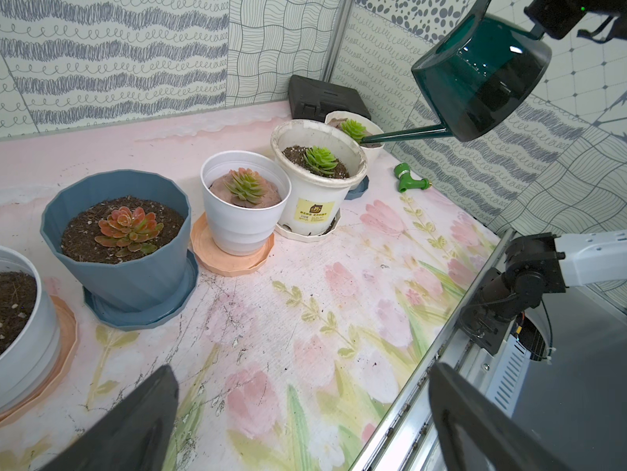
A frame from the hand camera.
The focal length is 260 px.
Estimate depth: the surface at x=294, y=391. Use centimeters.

About 33.8 cm.

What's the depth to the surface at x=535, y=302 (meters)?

About 0.436 m.

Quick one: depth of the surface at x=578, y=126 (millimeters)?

About 573 mm.

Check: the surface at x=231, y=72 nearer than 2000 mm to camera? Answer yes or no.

Yes.

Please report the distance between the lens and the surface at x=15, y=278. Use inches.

About 9.5 in.

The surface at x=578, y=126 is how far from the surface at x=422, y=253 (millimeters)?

About 412 mm.

